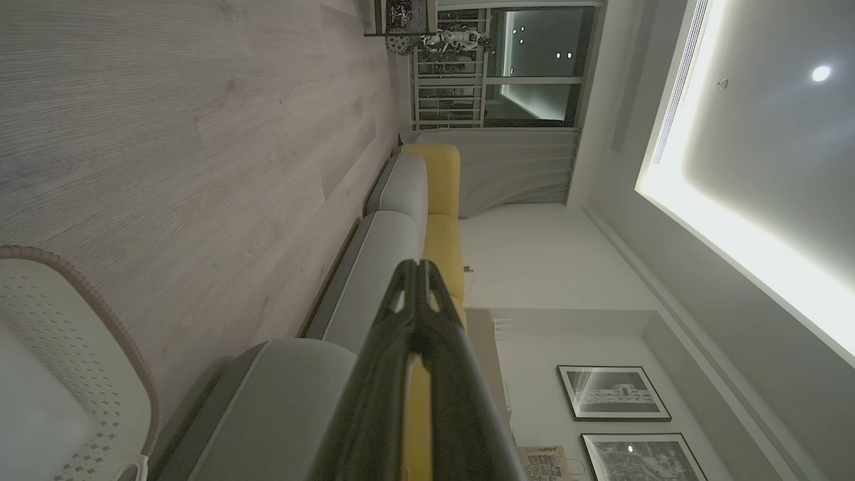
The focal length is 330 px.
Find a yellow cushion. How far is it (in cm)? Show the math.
Position in the image: (441, 154)
Opposite edges: (431, 143), (431, 214)
Span in the image = 214 - 143 = 71 px
Physical span: about 64.4 cm
Depth = focal length * physical span / span in the image = 330 * 64.4 / 71 = 299.3 cm
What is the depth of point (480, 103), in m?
3.736
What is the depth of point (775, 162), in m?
2.099
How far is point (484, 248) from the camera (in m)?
3.219
